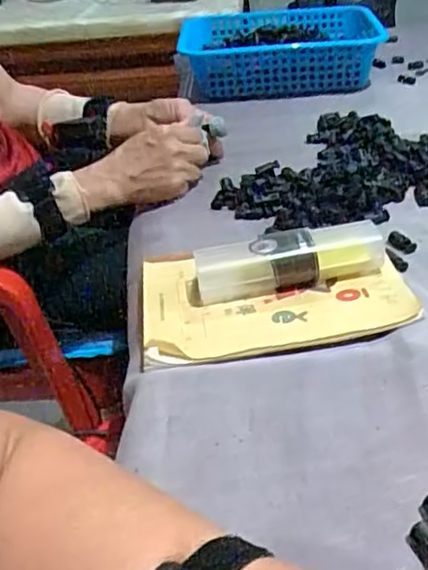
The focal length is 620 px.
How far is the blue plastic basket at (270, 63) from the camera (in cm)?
96.7
